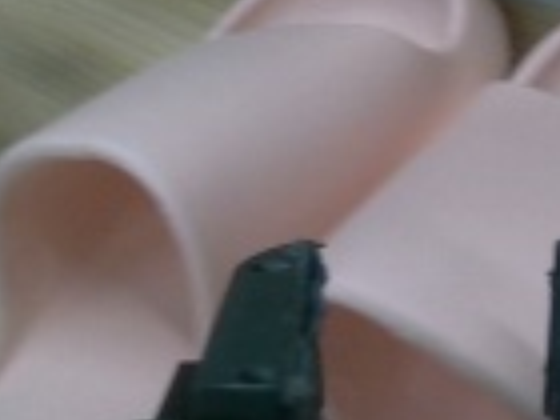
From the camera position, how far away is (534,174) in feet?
0.514

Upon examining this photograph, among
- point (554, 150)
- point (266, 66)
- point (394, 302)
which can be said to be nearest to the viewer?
point (394, 302)

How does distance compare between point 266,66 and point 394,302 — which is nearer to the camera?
point 394,302

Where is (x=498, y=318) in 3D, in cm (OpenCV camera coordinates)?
(3.3, 1.6, 12.9)

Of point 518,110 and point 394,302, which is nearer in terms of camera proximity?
point 394,302

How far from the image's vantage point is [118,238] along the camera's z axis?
241mm

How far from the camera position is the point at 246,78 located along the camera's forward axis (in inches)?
8.22

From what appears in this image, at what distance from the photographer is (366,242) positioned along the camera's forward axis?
14.9 centimetres

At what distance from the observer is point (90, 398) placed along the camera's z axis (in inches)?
8.99

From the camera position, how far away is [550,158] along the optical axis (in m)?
0.159

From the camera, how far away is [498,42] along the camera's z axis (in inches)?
9.35

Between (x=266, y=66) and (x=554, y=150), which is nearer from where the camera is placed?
(x=554, y=150)

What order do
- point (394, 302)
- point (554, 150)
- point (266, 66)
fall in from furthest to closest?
point (266, 66) → point (554, 150) → point (394, 302)

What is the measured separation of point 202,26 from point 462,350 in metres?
0.255

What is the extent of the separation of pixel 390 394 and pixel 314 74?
79mm

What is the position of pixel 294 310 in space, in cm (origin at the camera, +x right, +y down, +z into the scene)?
(0.2, 1.0, 8.9)

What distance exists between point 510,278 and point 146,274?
0.410 ft

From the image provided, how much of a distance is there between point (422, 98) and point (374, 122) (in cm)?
1.6

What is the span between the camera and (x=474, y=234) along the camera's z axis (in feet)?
0.480

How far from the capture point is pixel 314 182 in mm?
204

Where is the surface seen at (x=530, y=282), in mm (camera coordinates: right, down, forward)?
(40, 12, 135)

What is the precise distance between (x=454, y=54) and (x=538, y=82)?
2.7cm

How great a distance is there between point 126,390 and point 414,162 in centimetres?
10.1
